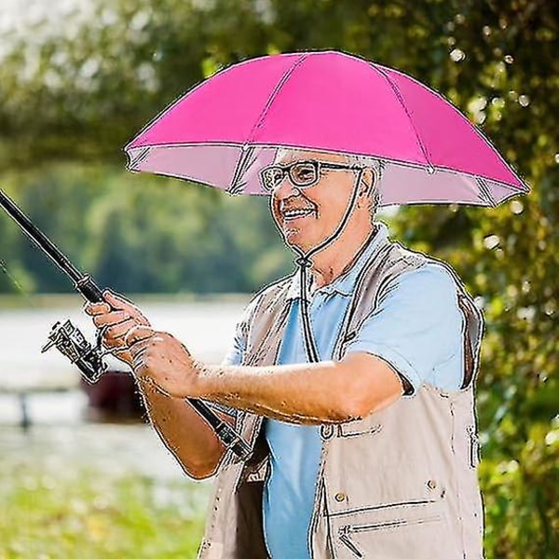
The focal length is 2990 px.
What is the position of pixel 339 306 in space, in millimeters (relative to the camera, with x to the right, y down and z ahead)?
(103, 46, 5117)

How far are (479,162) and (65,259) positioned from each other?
78 cm

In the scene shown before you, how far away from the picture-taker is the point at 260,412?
15.3 ft

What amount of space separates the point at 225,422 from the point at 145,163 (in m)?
0.70

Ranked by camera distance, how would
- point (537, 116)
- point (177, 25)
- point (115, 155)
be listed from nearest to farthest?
point (537, 116) → point (177, 25) → point (115, 155)

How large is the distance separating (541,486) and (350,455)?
4.43 m

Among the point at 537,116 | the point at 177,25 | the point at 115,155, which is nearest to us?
the point at 537,116

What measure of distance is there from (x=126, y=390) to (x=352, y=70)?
28995 millimetres

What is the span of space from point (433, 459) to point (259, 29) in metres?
13.2

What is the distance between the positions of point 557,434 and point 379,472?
427 cm

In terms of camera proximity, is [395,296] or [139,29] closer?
[395,296]

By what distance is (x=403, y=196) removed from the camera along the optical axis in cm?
584

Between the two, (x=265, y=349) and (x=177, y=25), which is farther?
(x=177, y=25)

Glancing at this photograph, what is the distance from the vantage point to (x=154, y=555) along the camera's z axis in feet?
48.4

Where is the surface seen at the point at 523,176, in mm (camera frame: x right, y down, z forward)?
(787, -332, 9641)

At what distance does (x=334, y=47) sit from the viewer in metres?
15.1

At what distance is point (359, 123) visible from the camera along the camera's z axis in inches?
199

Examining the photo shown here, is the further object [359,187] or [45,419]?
[45,419]

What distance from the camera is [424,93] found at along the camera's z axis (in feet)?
18.0

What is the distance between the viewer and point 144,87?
67.4ft

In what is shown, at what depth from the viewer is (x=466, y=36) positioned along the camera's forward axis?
9.57 metres

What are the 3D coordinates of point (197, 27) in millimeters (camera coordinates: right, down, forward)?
(-523, -1599, 18937)

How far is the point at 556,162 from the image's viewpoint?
30.7ft
